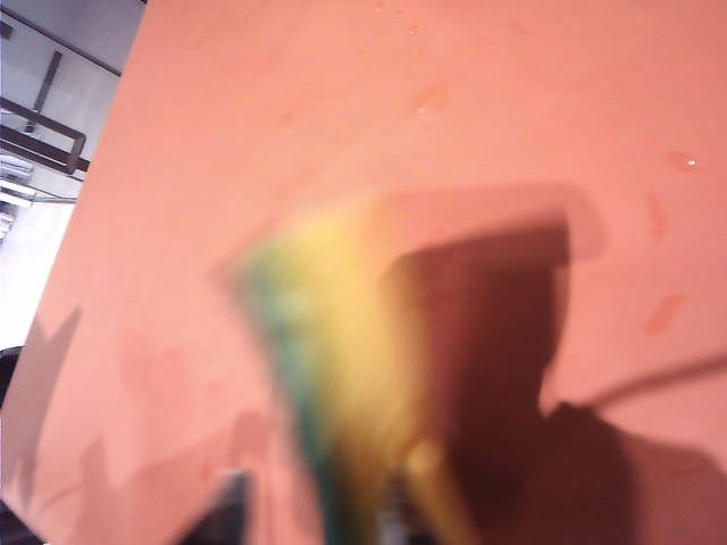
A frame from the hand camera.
Q: Of point <567, 130> and point <10, 439>, which sits deeper in the scene?
A: point <10, 439>
Q: What's the depth to point <199, 342> in mm? Number only.
A: 271
Q: From this vantage point, how far off is point <565, 325> in mm? Number only.
A: 153
Q: is point <227, 452> closer than 100 millimeters to the camera
A: no
Q: Give me the depth of point <276, 164>. I need it in mm. Number only.
A: 274
Q: How far away from the viewer does point <673, 248> sit in mm? Number only.
A: 141
